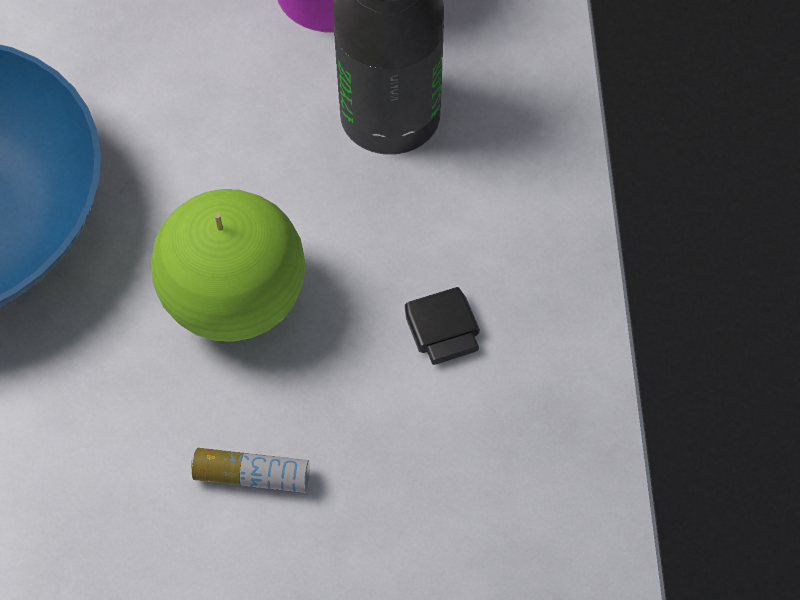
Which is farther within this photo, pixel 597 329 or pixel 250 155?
pixel 250 155

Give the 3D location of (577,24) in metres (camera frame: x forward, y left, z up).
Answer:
(0.734, -0.094, 0.146)

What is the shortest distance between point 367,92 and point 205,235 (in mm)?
113

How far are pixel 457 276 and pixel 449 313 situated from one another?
0.026m

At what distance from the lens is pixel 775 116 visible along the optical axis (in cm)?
169.2

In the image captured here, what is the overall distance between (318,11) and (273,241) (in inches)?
6.53

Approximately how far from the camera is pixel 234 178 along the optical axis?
688mm

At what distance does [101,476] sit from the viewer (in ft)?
2.009

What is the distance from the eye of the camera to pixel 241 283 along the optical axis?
0.596 meters

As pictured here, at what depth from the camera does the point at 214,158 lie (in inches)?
27.32

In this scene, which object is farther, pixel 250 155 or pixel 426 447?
pixel 250 155

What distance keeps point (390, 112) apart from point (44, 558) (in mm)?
259

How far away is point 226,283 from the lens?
23.40 inches

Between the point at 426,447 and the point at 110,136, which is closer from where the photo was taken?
the point at 426,447

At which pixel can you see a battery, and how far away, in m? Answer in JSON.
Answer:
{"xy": [250, 470], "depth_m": 0.599}

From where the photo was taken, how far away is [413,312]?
642 mm

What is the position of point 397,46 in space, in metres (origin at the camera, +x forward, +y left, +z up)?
(0.623, 0.001, 0.114)

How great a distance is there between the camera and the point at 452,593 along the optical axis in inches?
23.08
